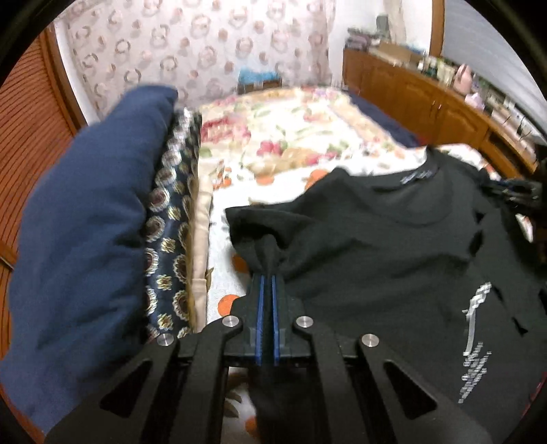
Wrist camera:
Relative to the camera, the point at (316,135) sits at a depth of 0.70 m.
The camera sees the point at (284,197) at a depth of 0.19 m.
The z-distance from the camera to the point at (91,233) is 0.07 m.
